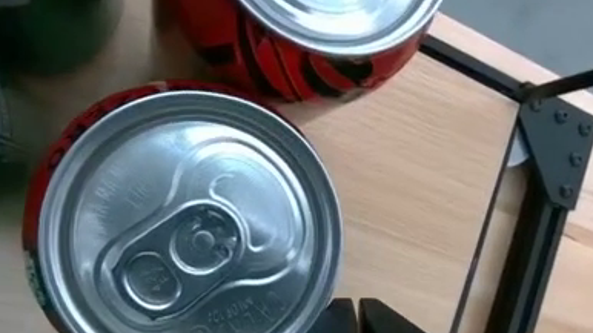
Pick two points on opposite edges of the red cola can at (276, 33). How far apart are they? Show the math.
Actual size ≈ 4.9 cm
Opposite edges: (185, 33), (423, 33)
Apparent size = 423 − 185 = 238 px
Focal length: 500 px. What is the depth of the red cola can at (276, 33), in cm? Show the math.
Distance from the camera = focal length × actual size / apparent size = 500 × 4.9 / 238 = 10.3 cm
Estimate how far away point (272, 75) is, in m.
0.103
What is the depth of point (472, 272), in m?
0.268
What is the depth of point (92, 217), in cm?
8.6
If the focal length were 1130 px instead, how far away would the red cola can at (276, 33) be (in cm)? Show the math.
Distance from the camera = focal length × actual size / apparent size = 1130 × 4.9 / 238 = 23.3 cm
